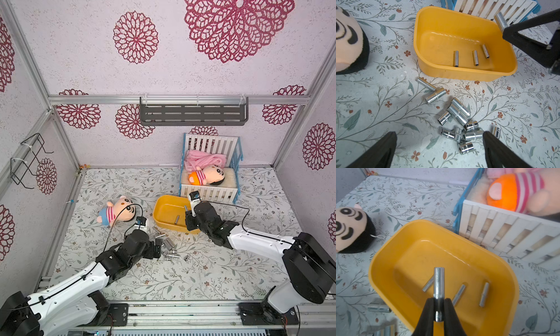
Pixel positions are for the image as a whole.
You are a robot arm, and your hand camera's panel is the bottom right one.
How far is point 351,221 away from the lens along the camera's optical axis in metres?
0.20

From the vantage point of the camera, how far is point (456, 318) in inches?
2.76

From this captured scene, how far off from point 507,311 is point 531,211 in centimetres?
15.3

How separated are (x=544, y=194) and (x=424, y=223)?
0.687 ft

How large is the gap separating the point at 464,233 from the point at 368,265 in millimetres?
274

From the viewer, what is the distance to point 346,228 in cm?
19.3

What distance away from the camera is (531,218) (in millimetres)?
166

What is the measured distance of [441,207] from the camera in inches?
13.18

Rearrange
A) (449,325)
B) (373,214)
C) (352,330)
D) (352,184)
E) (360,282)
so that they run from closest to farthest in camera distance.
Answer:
1. (449,325)
2. (352,330)
3. (360,282)
4. (373,214)
5. (352,184)

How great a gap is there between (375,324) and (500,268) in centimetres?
26.9

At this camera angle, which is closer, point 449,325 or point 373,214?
point 449,325

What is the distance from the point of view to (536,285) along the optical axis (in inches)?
8.67

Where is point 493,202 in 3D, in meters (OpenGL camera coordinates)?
(0.087, 0.090, -0.193)

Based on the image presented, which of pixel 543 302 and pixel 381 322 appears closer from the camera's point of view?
pixel 381 322

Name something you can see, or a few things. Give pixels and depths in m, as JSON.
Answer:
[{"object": "toy crib", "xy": [509, 233], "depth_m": 0.200}]

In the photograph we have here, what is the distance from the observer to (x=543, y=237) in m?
0.18

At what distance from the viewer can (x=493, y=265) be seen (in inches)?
7.49

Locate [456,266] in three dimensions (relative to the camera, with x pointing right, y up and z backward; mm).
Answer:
(20, -32, -234)
